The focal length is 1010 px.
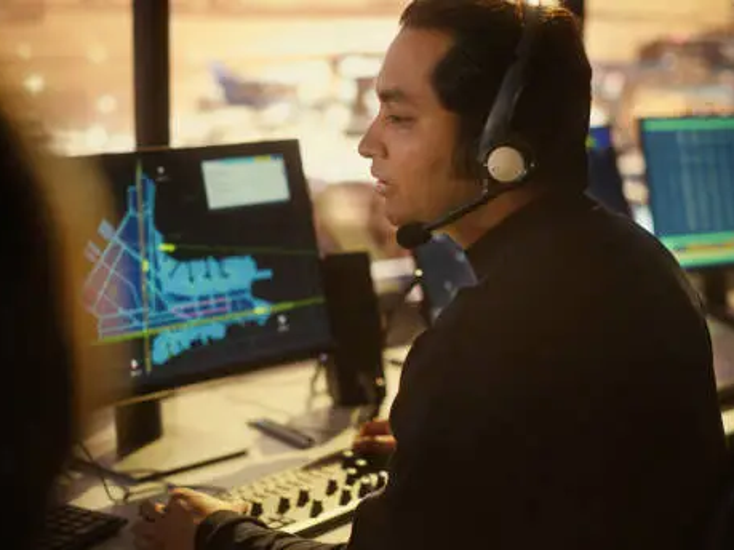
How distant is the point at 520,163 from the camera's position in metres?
1.27

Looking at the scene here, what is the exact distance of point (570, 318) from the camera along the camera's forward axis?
111cm

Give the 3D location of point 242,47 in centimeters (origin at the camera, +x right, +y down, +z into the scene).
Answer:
(-44, -80, 355)

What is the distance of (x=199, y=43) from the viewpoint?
341 centimetres

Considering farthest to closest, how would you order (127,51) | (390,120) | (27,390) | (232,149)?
1. (127,51)
2. (232,149)
3. (390,120)
4. (27,390)

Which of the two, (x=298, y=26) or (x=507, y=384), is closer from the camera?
(x=507, y=384)

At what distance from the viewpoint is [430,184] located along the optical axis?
1397 mm

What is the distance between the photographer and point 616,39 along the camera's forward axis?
13.2 ft

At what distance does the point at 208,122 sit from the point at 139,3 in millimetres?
1433

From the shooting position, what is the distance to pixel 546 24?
4.33 feet

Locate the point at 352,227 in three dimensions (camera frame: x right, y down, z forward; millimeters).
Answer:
(-38, -124, 2647)

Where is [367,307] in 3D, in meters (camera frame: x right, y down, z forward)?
(0.00, 0.06, 1.92)

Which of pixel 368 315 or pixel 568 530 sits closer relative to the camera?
pixel 568 530

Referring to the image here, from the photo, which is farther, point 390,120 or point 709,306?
point 709,306

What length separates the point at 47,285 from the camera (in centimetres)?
51

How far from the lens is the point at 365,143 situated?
4.80ft

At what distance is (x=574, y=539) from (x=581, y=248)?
0.33m

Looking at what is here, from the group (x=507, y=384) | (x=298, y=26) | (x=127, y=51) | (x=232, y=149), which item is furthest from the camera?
(x=298, y=26)

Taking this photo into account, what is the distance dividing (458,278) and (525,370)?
1.03 meters

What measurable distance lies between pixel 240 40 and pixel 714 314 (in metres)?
1.94

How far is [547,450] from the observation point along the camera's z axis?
106 centimetres

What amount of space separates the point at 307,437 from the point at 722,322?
105 centimetres

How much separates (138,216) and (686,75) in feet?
10.6
